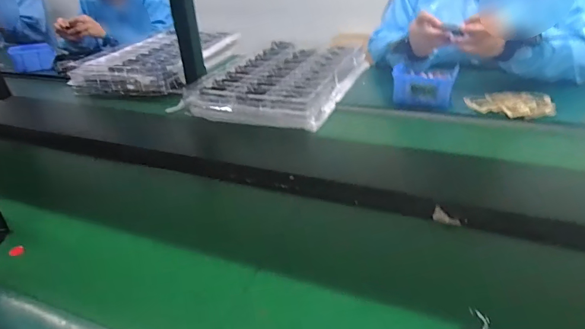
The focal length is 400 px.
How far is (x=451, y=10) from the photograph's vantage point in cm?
105.1

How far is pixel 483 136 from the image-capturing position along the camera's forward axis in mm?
758

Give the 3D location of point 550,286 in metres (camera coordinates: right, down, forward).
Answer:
(0.305, 0.145, 0.487)

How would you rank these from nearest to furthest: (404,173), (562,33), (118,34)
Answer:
1. (404,173)
2. (562,33)
3. (118,34)

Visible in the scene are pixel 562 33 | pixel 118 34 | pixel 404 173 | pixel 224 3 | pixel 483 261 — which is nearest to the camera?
pixel 483 261

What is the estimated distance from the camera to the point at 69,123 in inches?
52.87

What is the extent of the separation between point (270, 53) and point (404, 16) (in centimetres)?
37.5

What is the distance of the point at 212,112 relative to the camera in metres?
0.868

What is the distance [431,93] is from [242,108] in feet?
1.264

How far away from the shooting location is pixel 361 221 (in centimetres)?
56.4

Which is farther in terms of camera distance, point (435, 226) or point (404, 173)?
point (404, 173)

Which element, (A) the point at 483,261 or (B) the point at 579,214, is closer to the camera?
(A) the point at 483,261

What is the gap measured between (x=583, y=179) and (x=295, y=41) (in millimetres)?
2038

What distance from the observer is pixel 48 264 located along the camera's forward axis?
1.726ft

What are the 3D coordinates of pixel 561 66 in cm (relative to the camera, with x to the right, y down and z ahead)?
(55.3, -20.3, 86.0)

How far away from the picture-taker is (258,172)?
649 mm

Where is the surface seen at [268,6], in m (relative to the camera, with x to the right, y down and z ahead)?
(-0.143, -0.925, 2.370)

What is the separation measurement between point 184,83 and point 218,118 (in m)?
0.238

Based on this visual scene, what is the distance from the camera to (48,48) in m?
1.355

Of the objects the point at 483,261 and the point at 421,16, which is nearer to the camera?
the point at 483,261

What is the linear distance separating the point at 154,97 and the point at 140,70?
0.074m

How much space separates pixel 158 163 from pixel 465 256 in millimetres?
528

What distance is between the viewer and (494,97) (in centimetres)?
84.2
